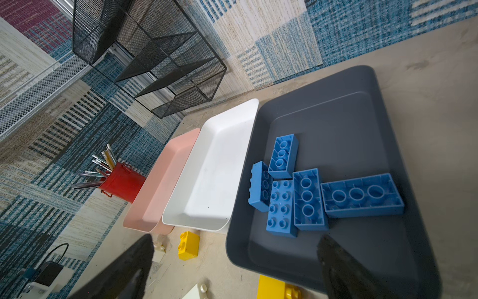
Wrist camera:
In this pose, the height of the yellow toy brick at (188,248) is 3.3 cm.
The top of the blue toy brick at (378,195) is 2.8 cm above the tabletop.
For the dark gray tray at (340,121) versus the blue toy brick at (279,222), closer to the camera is the blue toy brick.
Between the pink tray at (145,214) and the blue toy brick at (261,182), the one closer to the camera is the blue toy brick.
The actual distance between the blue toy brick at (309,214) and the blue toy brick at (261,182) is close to 7.3 cm.
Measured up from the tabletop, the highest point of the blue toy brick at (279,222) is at 3.0 cm.
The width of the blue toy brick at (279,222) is 3.1 cm.
